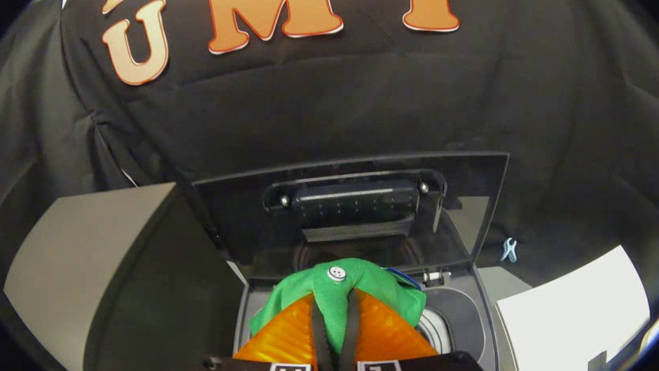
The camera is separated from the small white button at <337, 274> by fourteen centimetres.
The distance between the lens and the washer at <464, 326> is thirty-one centimetres.
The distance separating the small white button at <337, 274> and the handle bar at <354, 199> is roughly fifteen centimetres.
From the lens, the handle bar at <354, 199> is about twenty-nine centimetres away.
